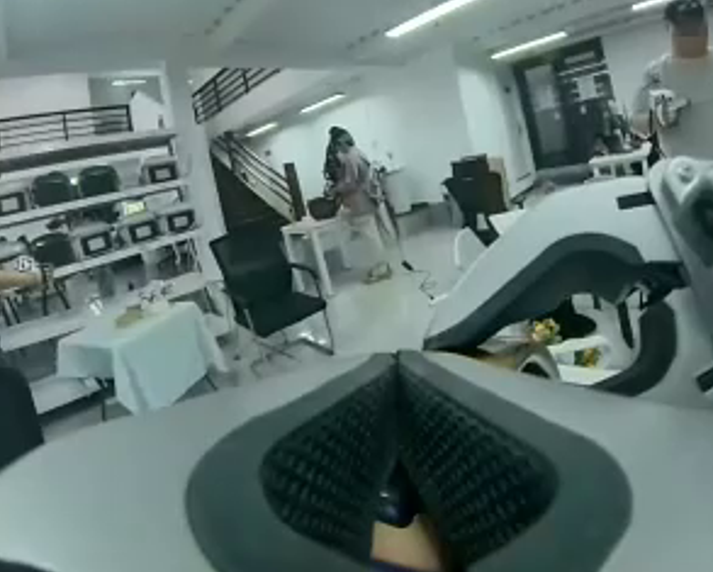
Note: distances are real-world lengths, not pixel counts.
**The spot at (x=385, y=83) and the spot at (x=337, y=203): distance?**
2.22 m.

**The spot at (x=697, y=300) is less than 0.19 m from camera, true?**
Yes.

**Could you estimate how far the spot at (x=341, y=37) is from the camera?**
3.75 m.

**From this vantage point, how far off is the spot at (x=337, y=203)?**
3.72 m.

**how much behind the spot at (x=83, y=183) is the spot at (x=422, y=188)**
2.73 m.

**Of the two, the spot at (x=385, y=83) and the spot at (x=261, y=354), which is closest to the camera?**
The spot at (x=261, y=354).

